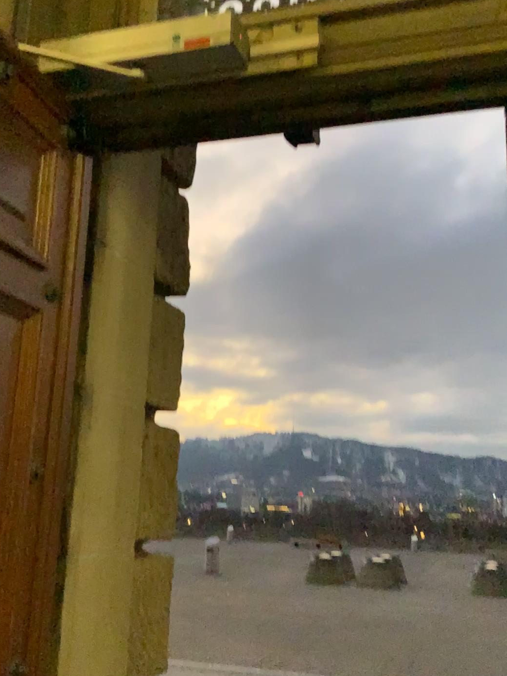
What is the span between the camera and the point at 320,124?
8.09ft

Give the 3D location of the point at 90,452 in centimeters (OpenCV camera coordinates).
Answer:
(-53, 37, 251)

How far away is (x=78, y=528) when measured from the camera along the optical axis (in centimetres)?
244

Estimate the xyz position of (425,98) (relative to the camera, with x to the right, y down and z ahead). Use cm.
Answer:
(51, -70, 227)

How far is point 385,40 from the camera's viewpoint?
229 centimetres

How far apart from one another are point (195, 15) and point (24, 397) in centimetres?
142

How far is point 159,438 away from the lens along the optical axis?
10.2ft

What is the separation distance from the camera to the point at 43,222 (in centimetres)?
226

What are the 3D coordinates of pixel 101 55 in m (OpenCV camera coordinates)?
(-0.45, -0.84, 2.30)

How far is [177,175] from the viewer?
326 cm

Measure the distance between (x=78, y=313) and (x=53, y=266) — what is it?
0.20 meters

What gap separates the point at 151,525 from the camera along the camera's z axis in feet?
9.82

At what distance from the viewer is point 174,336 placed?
10.8 feet

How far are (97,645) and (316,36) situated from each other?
205cm

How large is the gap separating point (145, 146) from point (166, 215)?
0.55 metres

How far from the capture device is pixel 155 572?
3017mm
